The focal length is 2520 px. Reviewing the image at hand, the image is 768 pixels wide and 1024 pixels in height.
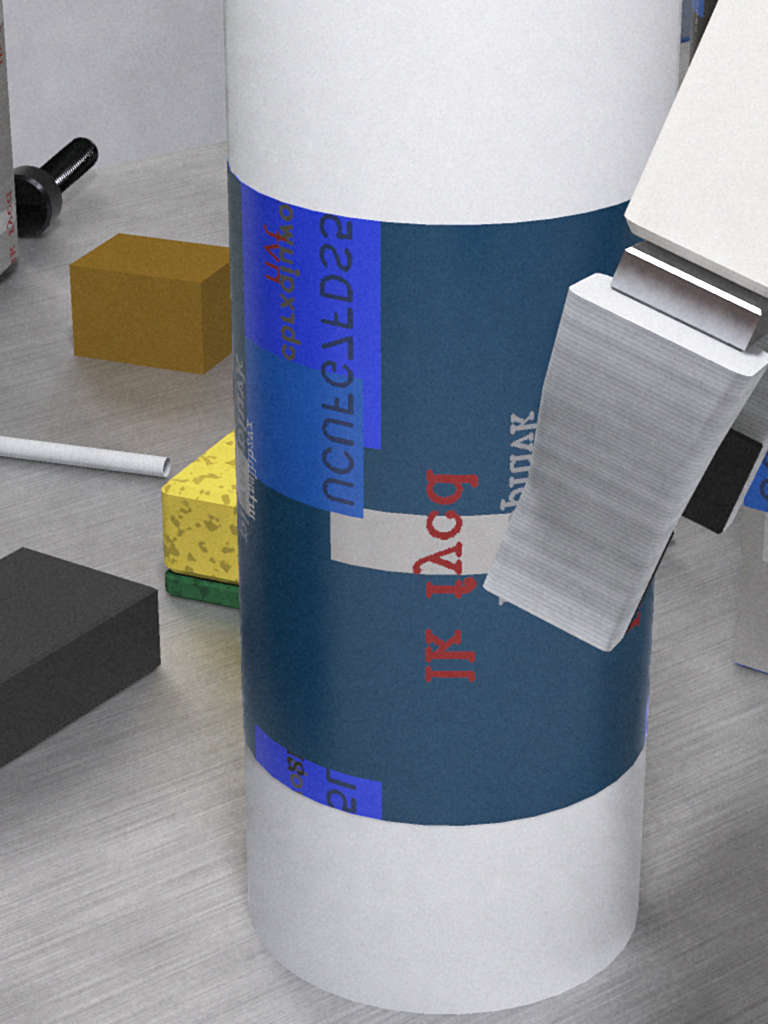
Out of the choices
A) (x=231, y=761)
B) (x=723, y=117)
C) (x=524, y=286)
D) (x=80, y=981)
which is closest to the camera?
(x=723, y=117)

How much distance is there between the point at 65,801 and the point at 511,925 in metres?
0.117

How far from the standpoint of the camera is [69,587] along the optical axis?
1.872ft

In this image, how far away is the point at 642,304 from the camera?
0.322m

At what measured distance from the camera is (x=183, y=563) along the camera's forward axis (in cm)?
60.7

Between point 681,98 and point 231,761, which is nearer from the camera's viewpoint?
point 681,98

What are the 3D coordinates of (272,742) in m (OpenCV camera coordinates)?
(-0.020, 0.041, 0.454)

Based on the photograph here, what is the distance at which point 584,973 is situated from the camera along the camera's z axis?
1.530 ft

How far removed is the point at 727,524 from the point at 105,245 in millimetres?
395

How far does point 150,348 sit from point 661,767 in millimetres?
268

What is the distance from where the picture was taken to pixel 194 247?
30.03 inches

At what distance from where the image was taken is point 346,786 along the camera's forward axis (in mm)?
443

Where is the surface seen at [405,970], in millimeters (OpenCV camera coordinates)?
(4, 83, 455)

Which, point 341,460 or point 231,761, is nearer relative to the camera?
point 341,460

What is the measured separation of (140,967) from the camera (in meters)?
0.472

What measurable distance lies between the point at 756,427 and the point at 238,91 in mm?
100

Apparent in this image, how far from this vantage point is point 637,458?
1.052 feet
